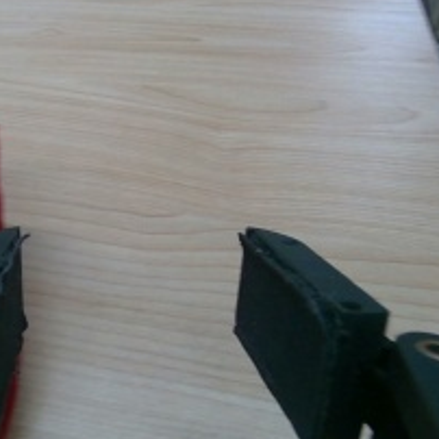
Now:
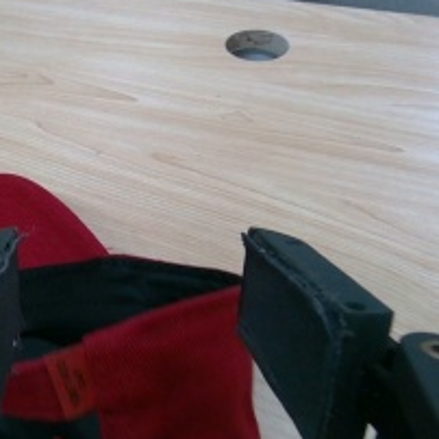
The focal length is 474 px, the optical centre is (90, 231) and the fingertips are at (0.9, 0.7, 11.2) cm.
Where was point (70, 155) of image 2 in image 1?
out of view
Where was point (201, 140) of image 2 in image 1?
[11, 55]
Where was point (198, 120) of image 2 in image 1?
[11, 39]
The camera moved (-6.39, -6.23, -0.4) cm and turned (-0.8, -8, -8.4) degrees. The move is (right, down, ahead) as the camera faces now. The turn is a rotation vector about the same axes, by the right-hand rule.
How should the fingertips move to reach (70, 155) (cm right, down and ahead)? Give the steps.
In image 1: out of view, so can't triangulate
Depth ~ 31.6 cm
Right of the camera = (x - centre x) * depth / focal length = (70 - 90) * 31.6 / 474 = -1.3 cm
Down from the camera = (y - centre y) * depth / focal length = (155 - 231) * 31.6 / 474 = -5.1 cm
From the fingertips = (right, down, depth) - fingertips = (-1.3, -5.1, 31.6) - (0.9, 0.7, 11.2) = (-2.2, -5.8, 20.4) cm
Would the fingertips close on that exact spot? no
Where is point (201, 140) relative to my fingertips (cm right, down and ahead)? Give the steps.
In image 1: (11, 55)
Lens distortion: small
With the camera's turn undone = (11, 55) rotated by (0.8, 8, 8.4) degrees = (104, 44)
Shift in x = 104 - 201 = -97 px
Pixels from centre = 104 - 90 = 14 px
Depth = (focal length * move right - pixels from centre * move ahead) / shift = (474 * (-6.39) - 14 * (-0.4)) / (-97) = (-3028.86 - (-5.6)) / (-97) = -3023.26 / (-97) = 31.2 cm
Right of the camera = (x - centre x) * depth / focal length = (201 - 90) * 31.2 / 474 = 7.3 cm
Down from the camera = (y - centre y) * depth / focal length = (140 - 231) * 31.2 / 474 = -6.0 cm
From the fingertips = (right, down, depth) - fingertips = (7.3, -6.0, 31.2) - (0.9, 0.7, 11.2) = (6.4, -6.7, 20.0) cm
Would the fingertips close on that exact spot? no
